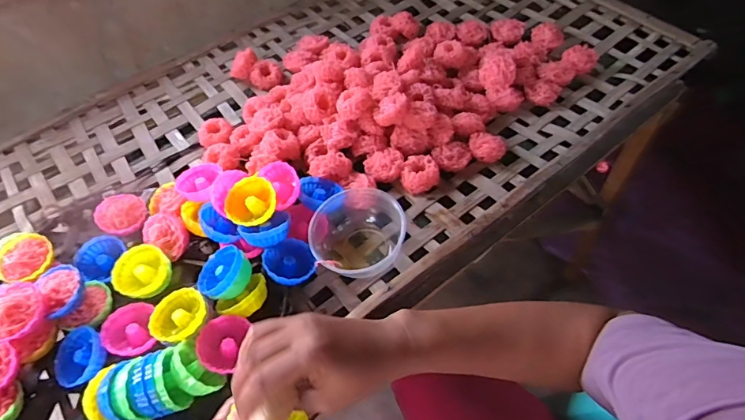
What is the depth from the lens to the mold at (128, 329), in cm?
51.9
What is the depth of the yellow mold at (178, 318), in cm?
50.4
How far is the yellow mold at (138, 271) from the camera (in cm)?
53.9
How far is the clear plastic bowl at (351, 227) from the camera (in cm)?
54.7
